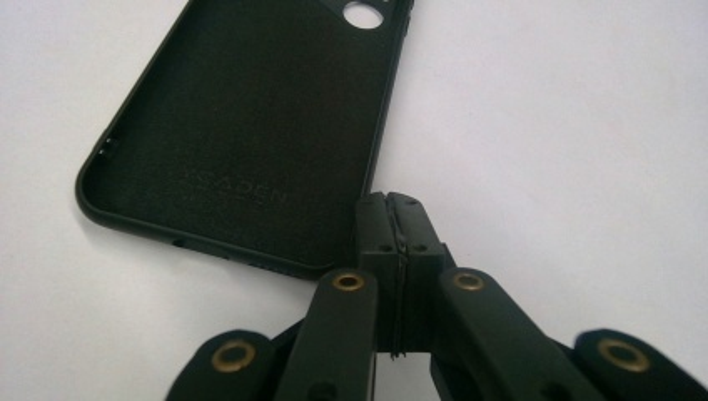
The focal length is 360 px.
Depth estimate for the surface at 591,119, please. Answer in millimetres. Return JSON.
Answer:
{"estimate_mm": 152}
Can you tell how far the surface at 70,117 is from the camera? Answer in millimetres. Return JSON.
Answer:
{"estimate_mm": 115}
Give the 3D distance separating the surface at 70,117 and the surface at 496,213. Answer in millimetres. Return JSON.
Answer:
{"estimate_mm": 143}
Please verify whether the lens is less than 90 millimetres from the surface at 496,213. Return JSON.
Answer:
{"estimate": false}
